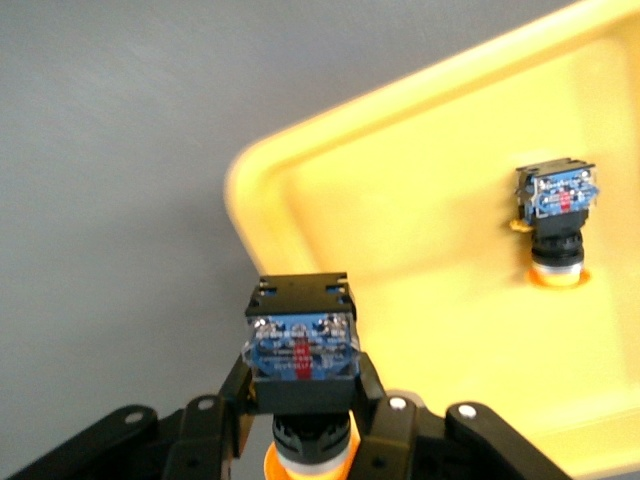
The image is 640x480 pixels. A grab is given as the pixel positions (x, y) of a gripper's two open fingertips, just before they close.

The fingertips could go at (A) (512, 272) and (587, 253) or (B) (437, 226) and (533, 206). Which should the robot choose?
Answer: A

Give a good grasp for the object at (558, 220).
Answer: [[501, 253], [591, 225]]

